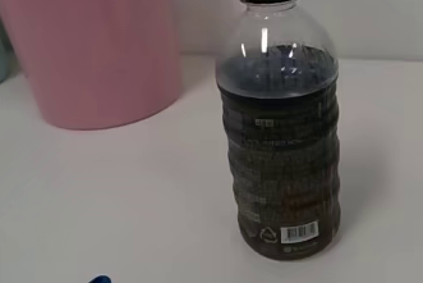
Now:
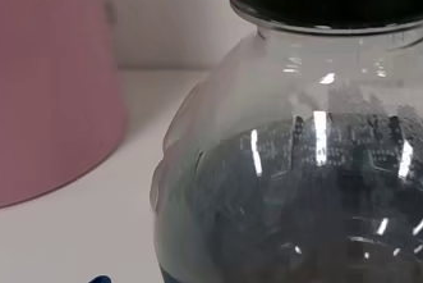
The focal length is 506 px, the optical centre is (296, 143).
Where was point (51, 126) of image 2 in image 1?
[141, 79]
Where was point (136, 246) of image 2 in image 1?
[190, 145]
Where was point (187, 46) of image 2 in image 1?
[221, 39]
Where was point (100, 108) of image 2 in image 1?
[168, 72]
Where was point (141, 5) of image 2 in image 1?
[191, 11]
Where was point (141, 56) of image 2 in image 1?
[190, 46]
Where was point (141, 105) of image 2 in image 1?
[190, 76]
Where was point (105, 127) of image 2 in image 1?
[170, 84]
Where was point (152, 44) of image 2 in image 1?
[198, 37]
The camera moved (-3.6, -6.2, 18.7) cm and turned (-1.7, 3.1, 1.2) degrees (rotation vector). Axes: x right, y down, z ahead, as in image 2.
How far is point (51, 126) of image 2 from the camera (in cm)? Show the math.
Match in image 1: (141, 79)
Lens distortion: small
Without the rotation = (141, 79) rotated by (1.7, -3.1, -1.2) degrees = (108, 66)
Disparity in y = 66 − 126 = -60 px
Pixels from centre = 66 − 143 = -77 px
Depth = (focal length × move down − pixels from centre × move ahead) / disparity = (506 × (-6.2) − (-77) × 18.7) / (-60) = (-3137.2 − (-1439.9)) / (-60) = -1697.3 / (-60) = 28.3 cm
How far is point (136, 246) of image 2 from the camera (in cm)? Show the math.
Match in image 1: (190, 145)
Lens distortion: small
Without the rotation = (190, 145) rotated by (1.7, -3.1, -1.2) degrees = (161, 132)
Disparity in y = 132 − 246 = -114 px
Pixels from centre = 132 − 143 = -11 px
Depth = (focal length × move down − pixels from centre × move ahead) / disparity = (506 × (-6.2) − (-11) × 18.7) / (-114) = (-3137.2 − (-205.7)) / (-114) = -2931.5 / (-114) = 25.7 cm
